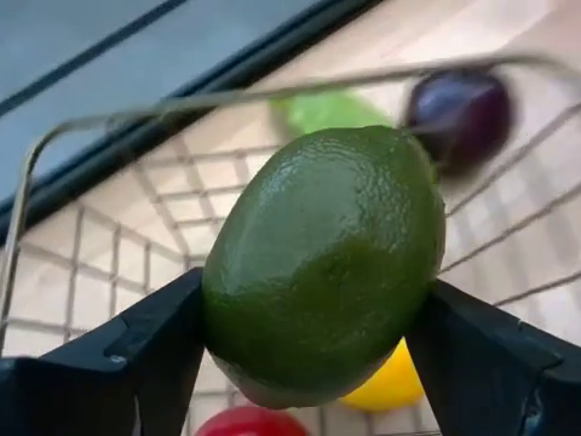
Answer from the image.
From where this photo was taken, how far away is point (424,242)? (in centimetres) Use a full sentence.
The estimated depth of point (424,242) from the camera is 8.2 centimetres.
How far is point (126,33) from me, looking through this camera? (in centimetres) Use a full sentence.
From where the picture was taken, point (126,33) is about 126.2 centimetres away.
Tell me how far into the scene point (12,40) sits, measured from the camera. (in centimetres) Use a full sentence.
The camera is separated from point (12,40) by 128.6 centimetres.
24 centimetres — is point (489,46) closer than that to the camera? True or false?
False
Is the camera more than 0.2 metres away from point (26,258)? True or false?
True
